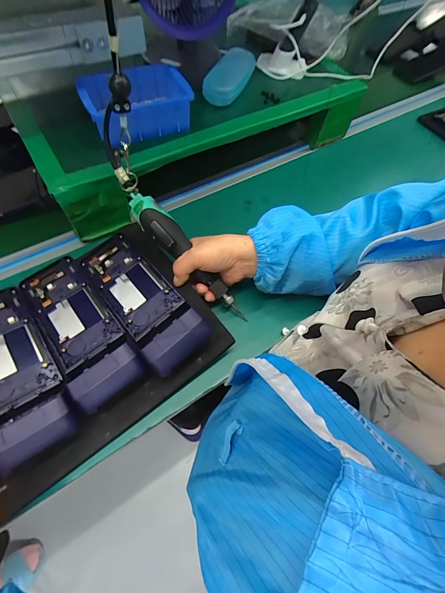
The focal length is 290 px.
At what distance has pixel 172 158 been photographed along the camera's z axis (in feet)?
1.434

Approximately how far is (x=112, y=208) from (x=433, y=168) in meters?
0.694

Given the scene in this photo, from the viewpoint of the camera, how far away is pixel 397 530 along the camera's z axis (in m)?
0.107

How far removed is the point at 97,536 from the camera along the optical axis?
868mm

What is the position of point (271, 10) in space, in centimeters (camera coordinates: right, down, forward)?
(11.1, -65.6, 65.7)

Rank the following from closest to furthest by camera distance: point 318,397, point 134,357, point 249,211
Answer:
point 318,397, point 134,357, point 249,211

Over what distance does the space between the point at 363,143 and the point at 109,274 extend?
24.70 inches

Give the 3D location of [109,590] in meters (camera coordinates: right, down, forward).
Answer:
(-0.317, 0.824, 0.803)

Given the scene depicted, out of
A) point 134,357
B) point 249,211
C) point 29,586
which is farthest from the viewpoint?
point 29,586

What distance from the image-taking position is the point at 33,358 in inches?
14.00

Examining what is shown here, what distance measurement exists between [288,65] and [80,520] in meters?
1.298

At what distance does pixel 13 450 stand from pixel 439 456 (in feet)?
1.100

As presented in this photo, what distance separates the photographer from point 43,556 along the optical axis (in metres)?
0.808

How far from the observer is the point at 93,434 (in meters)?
0.329

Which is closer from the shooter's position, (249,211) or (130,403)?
(130,403)

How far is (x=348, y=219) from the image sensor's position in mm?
360

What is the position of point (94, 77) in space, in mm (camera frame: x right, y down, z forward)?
(-188, -320, 420)

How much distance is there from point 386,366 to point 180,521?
1.056 metres

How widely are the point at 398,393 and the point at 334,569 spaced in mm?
90

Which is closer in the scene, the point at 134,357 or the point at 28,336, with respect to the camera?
the point at 134,357

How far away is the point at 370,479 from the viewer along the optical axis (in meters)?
0.118

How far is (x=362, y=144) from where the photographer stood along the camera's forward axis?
0.654 m

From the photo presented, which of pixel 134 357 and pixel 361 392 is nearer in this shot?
pixel 361 392
